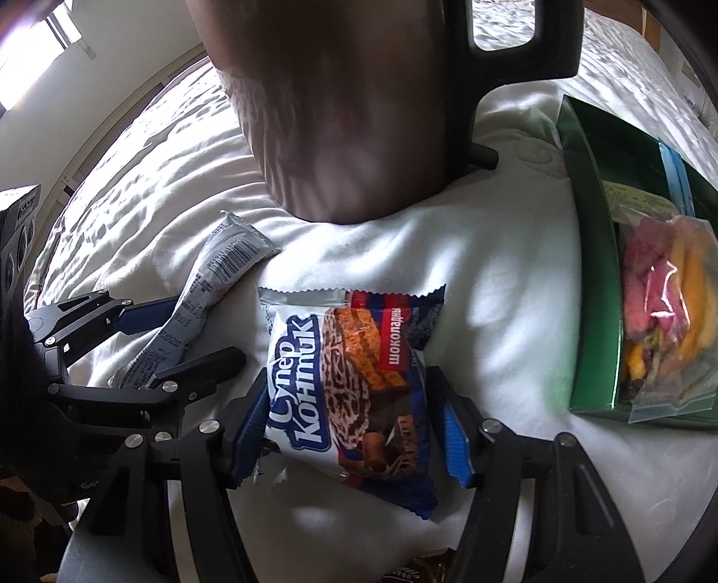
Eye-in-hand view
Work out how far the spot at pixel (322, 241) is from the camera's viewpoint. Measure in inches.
5.4
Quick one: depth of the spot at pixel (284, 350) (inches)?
3.6
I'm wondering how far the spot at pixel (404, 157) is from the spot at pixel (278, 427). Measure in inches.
5.2
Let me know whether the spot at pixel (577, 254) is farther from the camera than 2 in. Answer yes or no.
Yes
